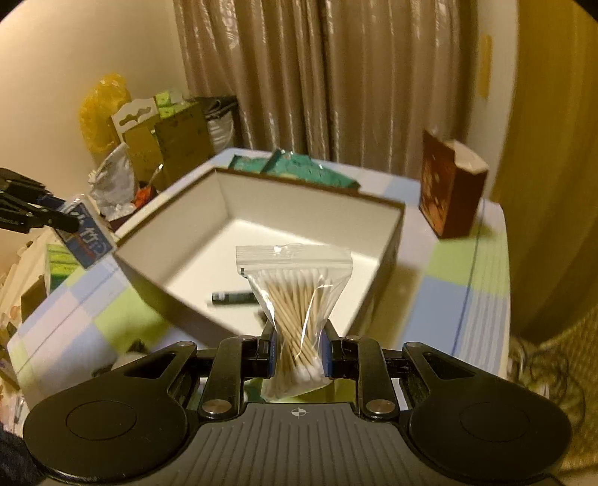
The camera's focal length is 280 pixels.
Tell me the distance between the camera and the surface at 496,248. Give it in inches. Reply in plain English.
The surface at 496,248 appears at a camera distance of 16.2in.
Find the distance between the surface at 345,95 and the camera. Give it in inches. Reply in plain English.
The depth at the surface at 345,95 is 48.4in.
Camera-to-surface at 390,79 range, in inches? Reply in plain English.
Relative to the camera, the surface at 390,79 sits at a depth of 42.3in.
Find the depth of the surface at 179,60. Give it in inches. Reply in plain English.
Relative to the camera, the surface at 179,60 sits at a depth of 59.3in.
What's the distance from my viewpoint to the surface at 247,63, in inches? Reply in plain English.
The picture puts the surface at 247,63 at a depth of 52.8in.
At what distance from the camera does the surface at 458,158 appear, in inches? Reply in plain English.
The range from the camera to the surface at 458,158 is 14.3in.
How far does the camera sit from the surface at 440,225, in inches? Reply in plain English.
In this image, the depth of the surface at 440,225 is roughly 16.8in.
